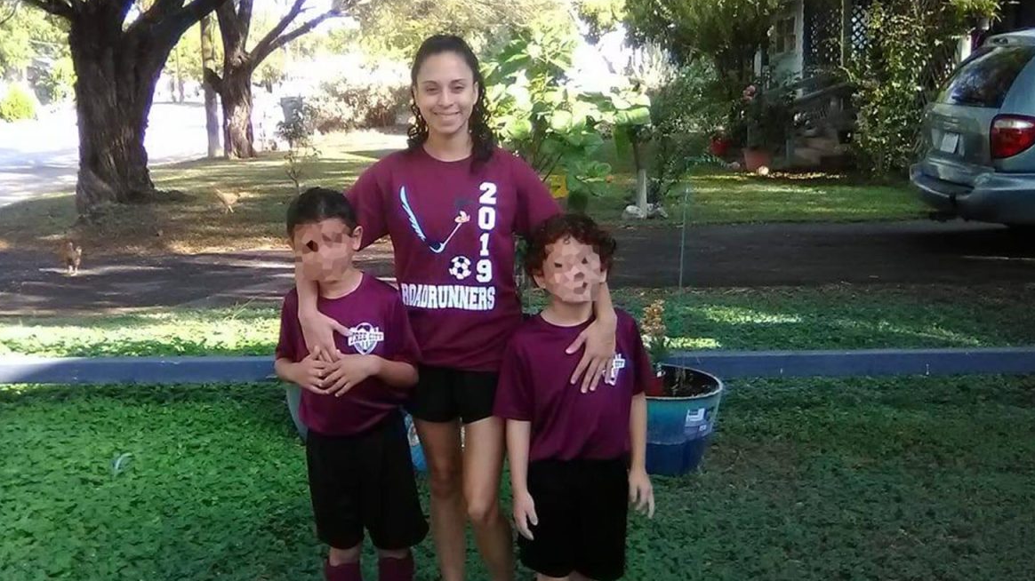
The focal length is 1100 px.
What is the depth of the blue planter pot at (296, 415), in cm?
428.9
